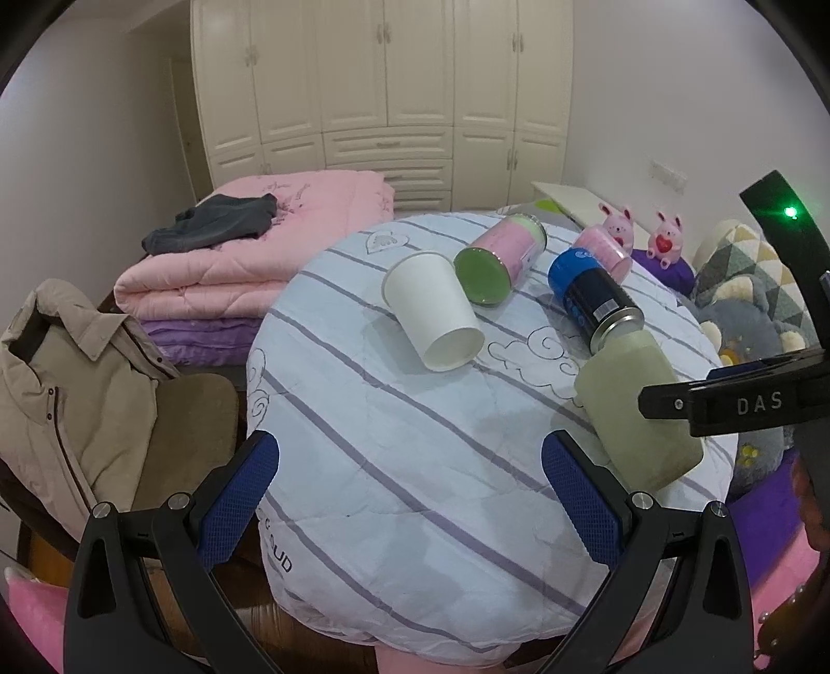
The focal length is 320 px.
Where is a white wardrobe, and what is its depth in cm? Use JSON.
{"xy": [447, 97], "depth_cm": 147.3}
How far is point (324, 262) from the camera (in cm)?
39.8
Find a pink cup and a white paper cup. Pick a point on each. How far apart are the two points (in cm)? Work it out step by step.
Pink cup: pixel (595, 239), depth: about 34.3 cm
White paper cup: pixel (422, 291), depth: about 25.3 cm
Difference in the image plane: about 24.5 cm
Depth difference = 34.3 - 25.3 = 9.0 cm
Distance = sqrt(difference in the image plane^2 + depth difference^2) = sqrt(24.5^2 + 9.0^2) = 26.1 cm
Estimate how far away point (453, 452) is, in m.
0.206
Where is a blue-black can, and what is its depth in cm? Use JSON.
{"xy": [603, 312], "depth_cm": 24.3}
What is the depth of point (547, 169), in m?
1.796
